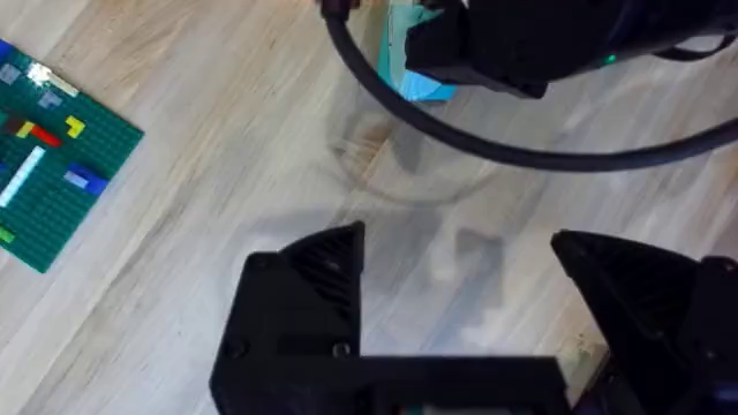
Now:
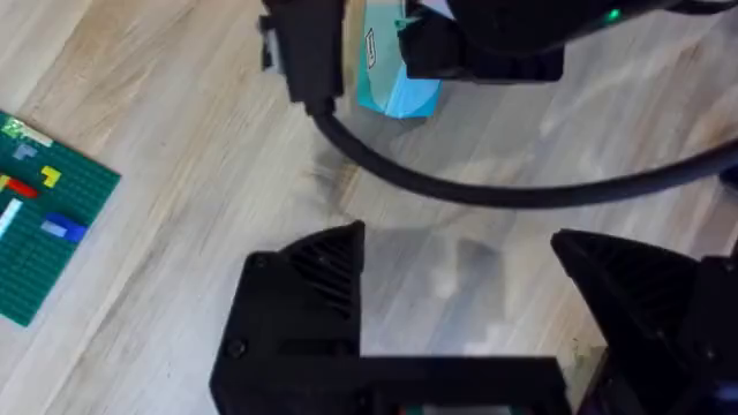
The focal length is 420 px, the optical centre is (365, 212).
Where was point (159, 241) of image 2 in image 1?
[178, 201]
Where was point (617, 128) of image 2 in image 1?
[646, 129]
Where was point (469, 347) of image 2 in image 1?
[473, 337]
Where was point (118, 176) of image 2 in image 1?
[141, 133]
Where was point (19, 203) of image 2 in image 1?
[41, 151]
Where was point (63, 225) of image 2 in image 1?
[85, 177]
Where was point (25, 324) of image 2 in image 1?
[42, 270]
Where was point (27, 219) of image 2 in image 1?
[49, 167]
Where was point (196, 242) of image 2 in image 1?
[215, 206]
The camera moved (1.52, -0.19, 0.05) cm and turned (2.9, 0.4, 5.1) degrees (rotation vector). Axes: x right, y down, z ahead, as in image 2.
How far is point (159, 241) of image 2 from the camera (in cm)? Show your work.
In image 1: (178, 201)
Lens distortion: small
With the camera's turn undone = (178, 201) rotated by (-2.9, -0.4, -5.1) degrees = (175, 239)
Disparity in x = 175 - 159 = 16 px
Pixels from centre = 175 - 365 = -190 px
Depth = (focal length * move right - pixels from centre * move ahead) / disparity = (420 * 1.52 - (-190) * 0.05) / 16 = (638.4 - (-9.5)) / 16 = 647.9 / 16 = 40.5 cm
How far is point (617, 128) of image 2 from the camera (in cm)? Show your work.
In image 1: (646, 129)
Lens distortion: small
With the camera's turn undone = (646, 129) rotated by (-2.9, -0.4, -5.1) degrees = (632, 127)
Disparity in x = 632 - 617 = 15 px
Pixels from centre = 632 - 365 = 267 px
Depth = (focal length * move right - pixels from centre * move ahead) / disparity = (420 * 1.52 - 267 * 0.05) / 15 = (638.4 - 13.35) / 15 = 625.05 / 15 = 41.7 cm
